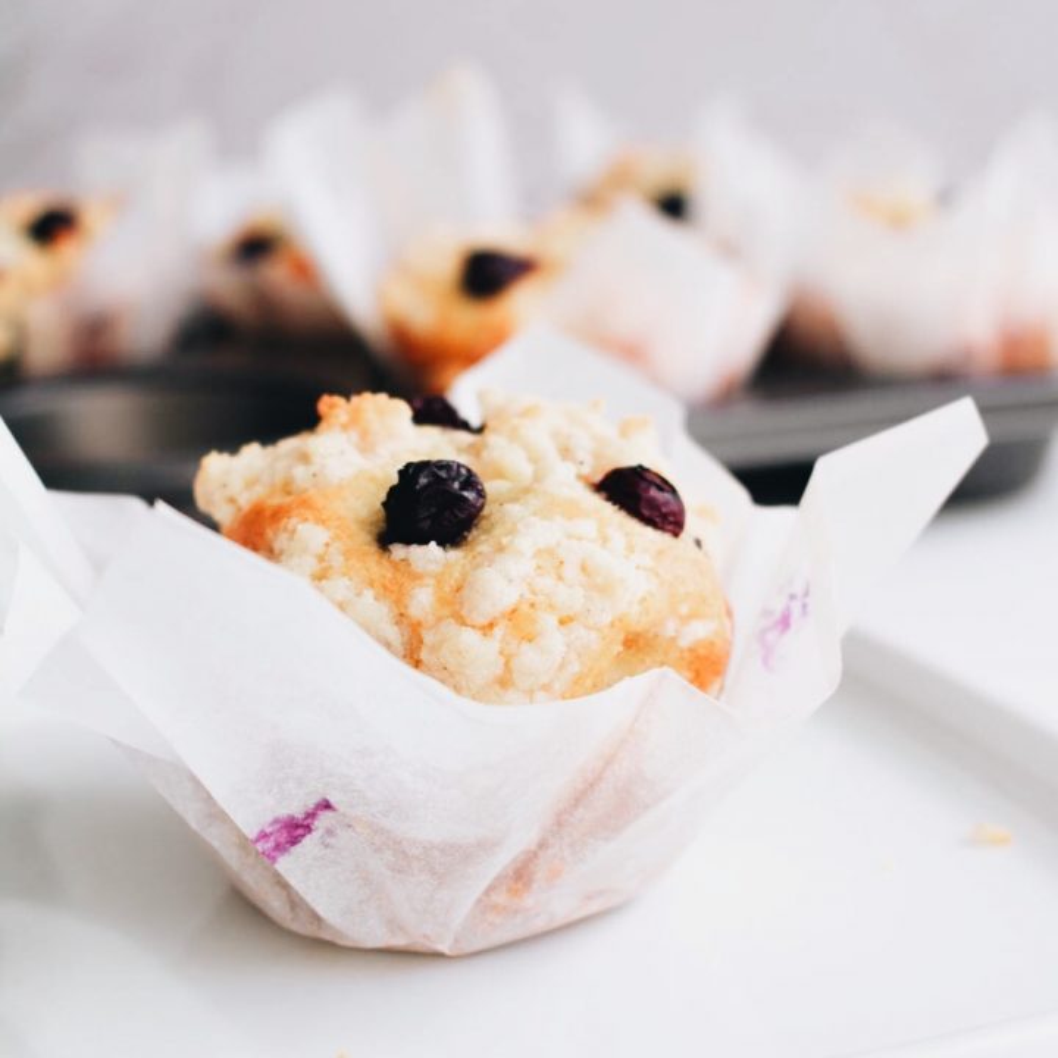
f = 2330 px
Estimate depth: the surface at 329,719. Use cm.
Its depth is about 28.3 centimeters.
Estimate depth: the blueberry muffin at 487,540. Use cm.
Its depth is about 29.8 centimeters.
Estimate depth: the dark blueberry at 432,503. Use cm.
Its depth is about 29.5 centimeters.
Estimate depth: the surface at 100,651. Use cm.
Its depth is about 28.1 centimeters.
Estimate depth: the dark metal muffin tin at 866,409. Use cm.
Its depth is about 44.7 centimeters.
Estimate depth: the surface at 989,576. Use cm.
Its depth is about 41.3 centimeters.
